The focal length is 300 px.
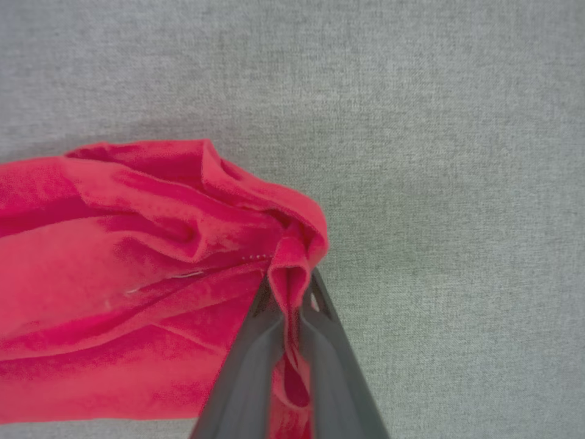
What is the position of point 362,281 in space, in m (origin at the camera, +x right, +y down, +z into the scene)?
(0.034, 0.031, 0.148)

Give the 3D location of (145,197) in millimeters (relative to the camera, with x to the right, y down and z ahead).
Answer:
(-61, -9, 124)

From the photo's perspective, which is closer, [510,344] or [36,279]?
[36,279]

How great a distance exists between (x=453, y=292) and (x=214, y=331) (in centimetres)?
11.8

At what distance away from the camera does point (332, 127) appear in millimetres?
142

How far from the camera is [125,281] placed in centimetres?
13.1

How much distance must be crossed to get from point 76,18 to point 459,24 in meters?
0.181

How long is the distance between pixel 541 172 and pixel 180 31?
18.7 centimetres

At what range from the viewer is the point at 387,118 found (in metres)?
0.144

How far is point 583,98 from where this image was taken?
0.148 metres

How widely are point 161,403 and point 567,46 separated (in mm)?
265

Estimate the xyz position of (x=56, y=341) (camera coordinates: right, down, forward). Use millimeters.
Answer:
(-107, 56, 131)

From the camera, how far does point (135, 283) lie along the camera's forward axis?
0.132 metres

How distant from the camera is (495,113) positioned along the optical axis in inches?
5.83

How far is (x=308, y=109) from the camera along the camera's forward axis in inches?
5.53

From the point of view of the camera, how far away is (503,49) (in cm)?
14.6

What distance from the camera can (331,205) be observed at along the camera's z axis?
0.144m

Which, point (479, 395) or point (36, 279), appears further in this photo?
point (479, 395)

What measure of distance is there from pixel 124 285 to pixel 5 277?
1.79 inches

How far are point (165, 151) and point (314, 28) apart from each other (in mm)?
89
